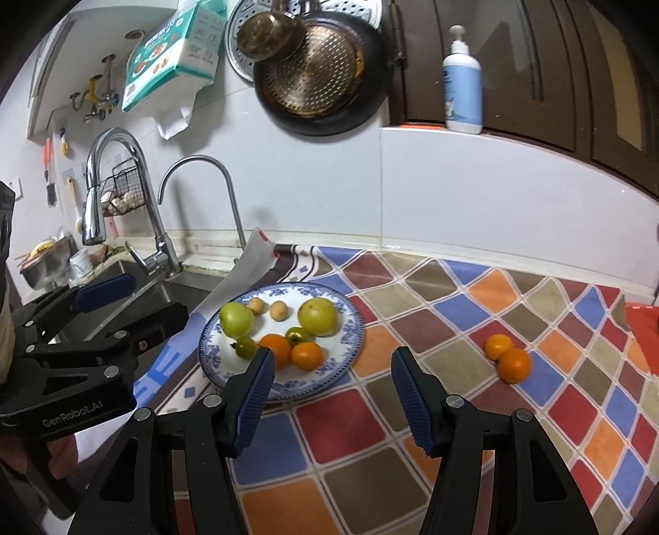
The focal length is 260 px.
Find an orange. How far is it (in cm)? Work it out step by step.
Location: (307, 357)
Endpoints: (290, 356), (323, 356)
Span in the image = 323 − 290 = 33 px
True span ≈ 3.6 cm
Distance from the camera = focal length × true span / span in the image = 260 × 3.6 / 33 = 28.4 cm
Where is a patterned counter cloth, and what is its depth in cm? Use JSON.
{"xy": [335, 461], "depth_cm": 18.5}
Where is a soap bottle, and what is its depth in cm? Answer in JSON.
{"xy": [463, 86], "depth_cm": 24.9}
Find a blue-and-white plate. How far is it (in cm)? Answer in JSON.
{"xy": [220, 363], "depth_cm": 28.1}
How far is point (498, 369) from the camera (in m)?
0.233
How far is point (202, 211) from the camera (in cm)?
54.0
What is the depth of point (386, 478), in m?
0.166
